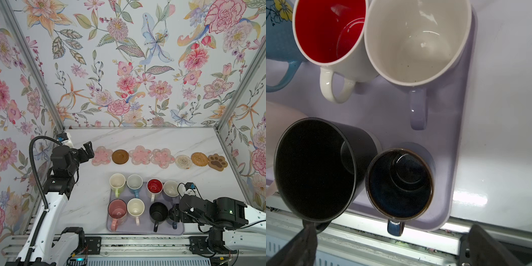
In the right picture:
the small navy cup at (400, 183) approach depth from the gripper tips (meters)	0.111
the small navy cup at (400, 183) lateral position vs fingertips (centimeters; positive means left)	-1.4
